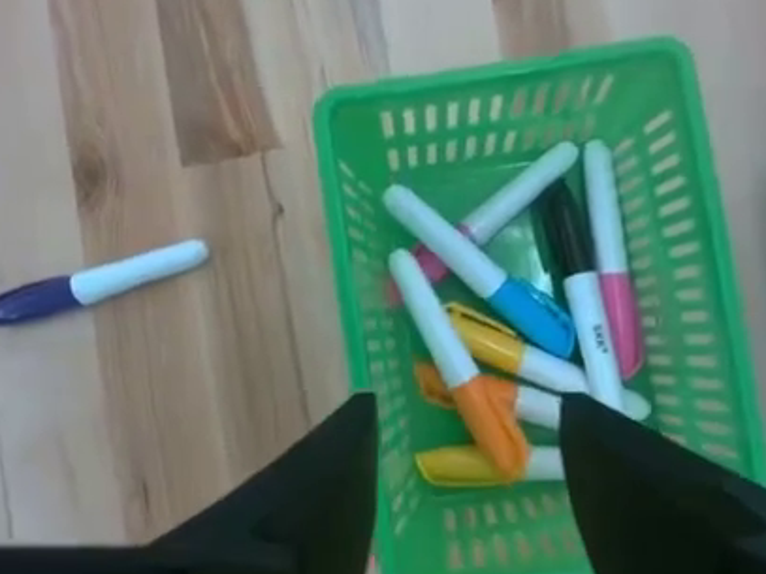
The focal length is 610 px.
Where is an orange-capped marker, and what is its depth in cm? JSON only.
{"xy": [497, 435], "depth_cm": 21.4}
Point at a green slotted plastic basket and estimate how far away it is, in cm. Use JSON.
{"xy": [439, 132], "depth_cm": 20.7}
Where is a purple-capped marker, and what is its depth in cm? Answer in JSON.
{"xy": [51, 296], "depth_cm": 23.2}
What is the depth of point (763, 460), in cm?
17.2
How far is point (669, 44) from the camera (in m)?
0.177
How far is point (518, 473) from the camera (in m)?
0.216
